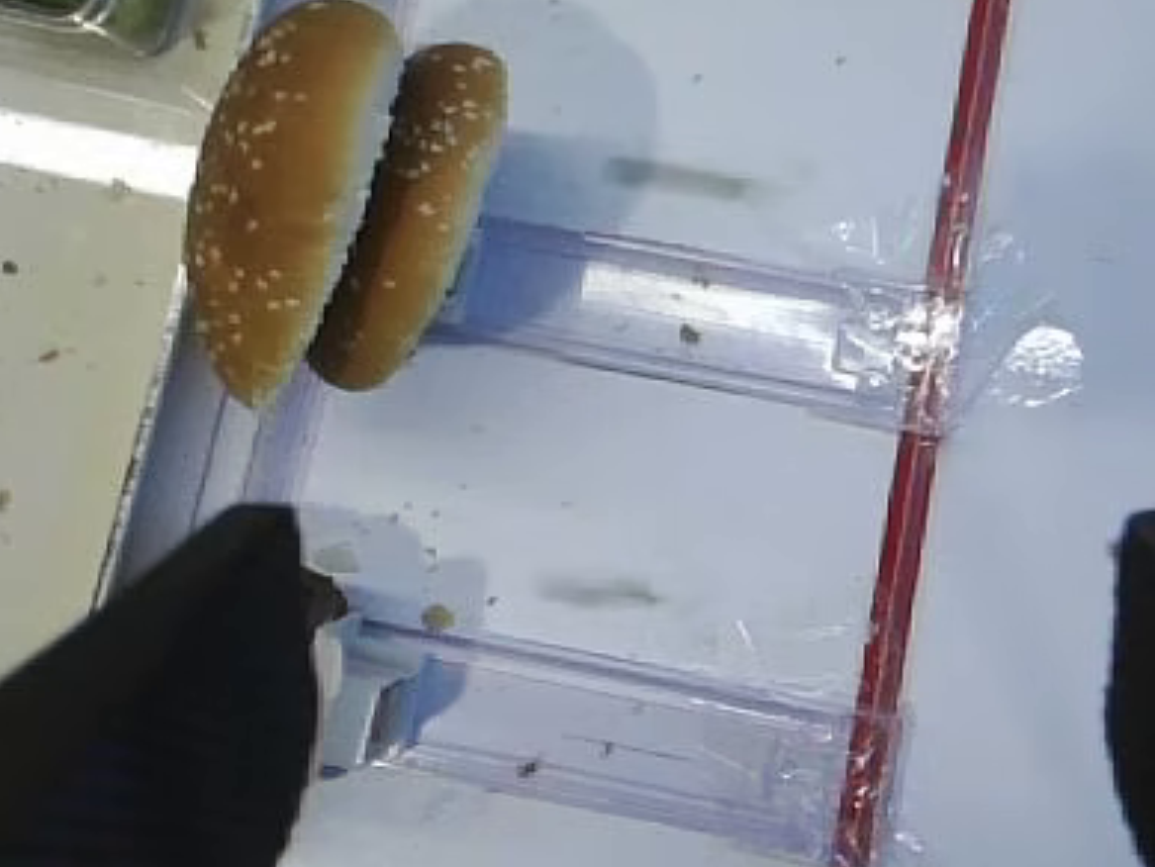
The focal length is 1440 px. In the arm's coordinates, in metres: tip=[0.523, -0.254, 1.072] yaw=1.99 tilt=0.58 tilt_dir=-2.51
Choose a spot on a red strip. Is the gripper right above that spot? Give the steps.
Red strip: at (898, 574)
Going straight down, the gripper lands at: (832, 536)
Offset right in the image ≈ 0.017 m
Offset up in the image ≈ -0.010 m
Image right, in the arm's axes = (cos(yaw), sin(yaw)) = (cos(1.99), sin(1.99)) = (-0.407, 0.913)
Image up, in the arm's axes = (-sin(yaw), cos(yaw)) = (-0.913, -0.407)
Move = offset right × image right + offset up × image up = 0.017 × (-0.407, 0.913) + (-0.010) × (-0.913, -0.407) = (0.002, 0.020) m
New position = tip + move = (0.523, -0.254) + (0.002, 0.020) = (0.525, -0.234) m
Length of the move = √(0.002² + 0.020²) = 0.02010 m
Lined up (within 0.02 m)? 0.02010 ≥ 0.02, so no
